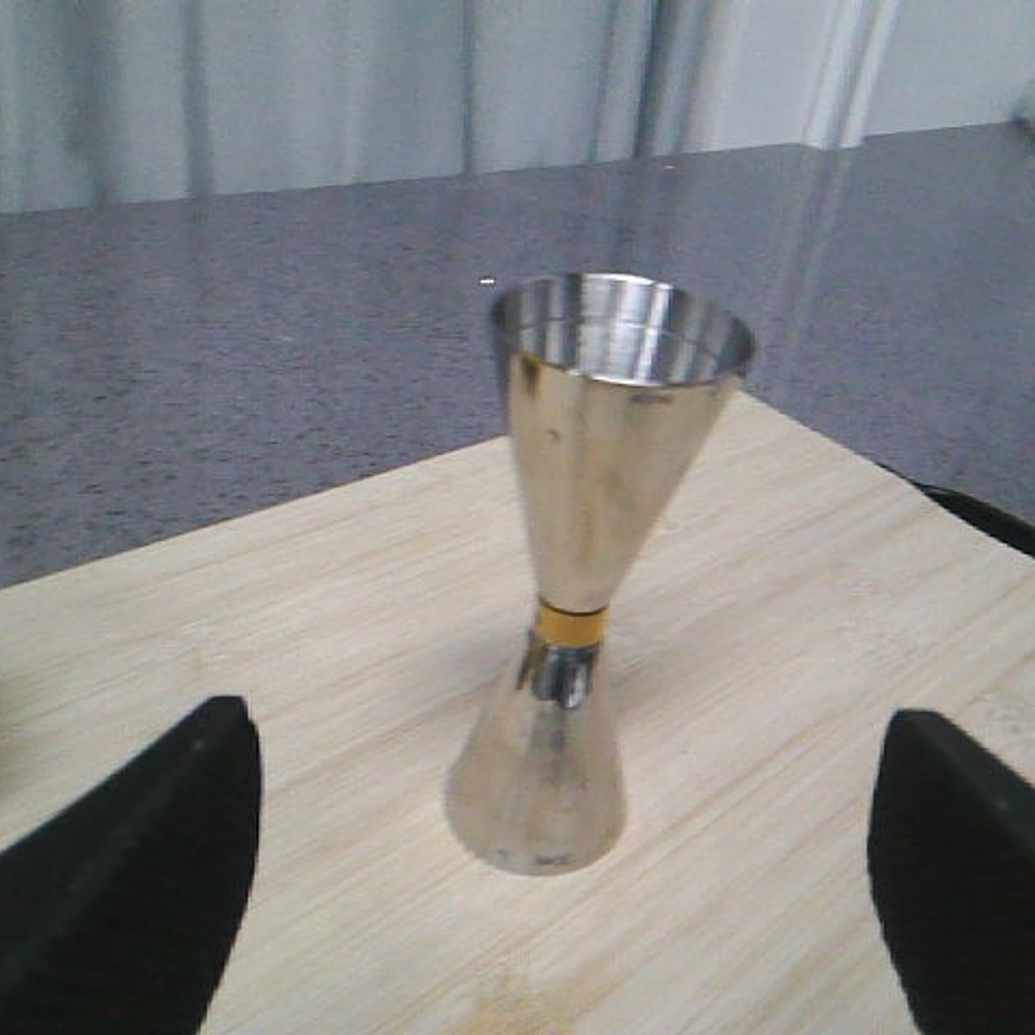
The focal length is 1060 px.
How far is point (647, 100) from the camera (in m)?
0.813
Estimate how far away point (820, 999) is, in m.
0.207
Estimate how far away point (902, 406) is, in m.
0.492
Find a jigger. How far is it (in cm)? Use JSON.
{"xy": [602, 468], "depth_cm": 17.6}
